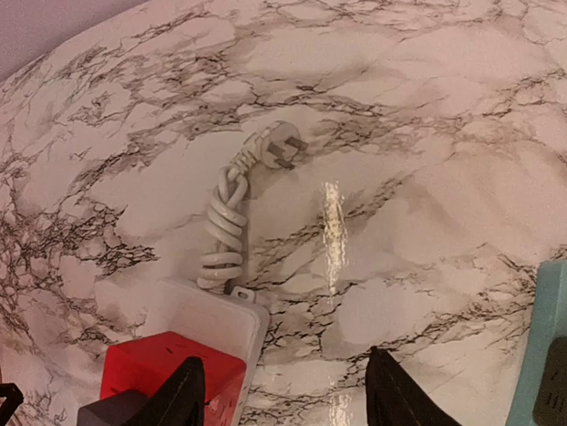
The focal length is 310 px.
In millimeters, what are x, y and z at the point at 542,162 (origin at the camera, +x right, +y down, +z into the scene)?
(203, -39, 186)

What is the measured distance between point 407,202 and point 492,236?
6.9 centimetres

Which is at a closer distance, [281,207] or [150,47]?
[281,207]

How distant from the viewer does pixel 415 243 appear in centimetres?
19.8

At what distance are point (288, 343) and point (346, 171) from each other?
4.95 inches

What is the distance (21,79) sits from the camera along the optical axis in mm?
360

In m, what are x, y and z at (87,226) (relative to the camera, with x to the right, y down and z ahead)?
(-0.184, 0.013, 0.256)

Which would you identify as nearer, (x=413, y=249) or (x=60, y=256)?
(x=413, y=249)

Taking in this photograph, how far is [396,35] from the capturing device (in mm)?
233

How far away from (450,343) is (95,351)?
0.944 ft

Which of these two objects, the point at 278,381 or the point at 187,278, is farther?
the point at 187,278

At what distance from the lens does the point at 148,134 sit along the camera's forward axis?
26.2 centimetres

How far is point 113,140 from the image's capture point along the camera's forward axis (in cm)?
27.1

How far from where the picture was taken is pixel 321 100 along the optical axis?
233 millimetres

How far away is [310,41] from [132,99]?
0.181 metres

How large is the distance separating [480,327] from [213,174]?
0.225 meters

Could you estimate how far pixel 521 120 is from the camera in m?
0.196

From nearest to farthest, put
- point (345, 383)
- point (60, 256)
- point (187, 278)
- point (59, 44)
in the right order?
point (345, 383)
point (187, 278)
point (60, 256)
point (59, 44)

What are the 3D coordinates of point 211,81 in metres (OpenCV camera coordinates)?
(-0.064, -0.117, 0.259)

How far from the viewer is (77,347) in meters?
0.234

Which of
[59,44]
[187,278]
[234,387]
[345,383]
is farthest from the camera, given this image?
[59,44]

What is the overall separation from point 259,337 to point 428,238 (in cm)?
12.8

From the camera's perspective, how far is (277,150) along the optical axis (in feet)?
0.695
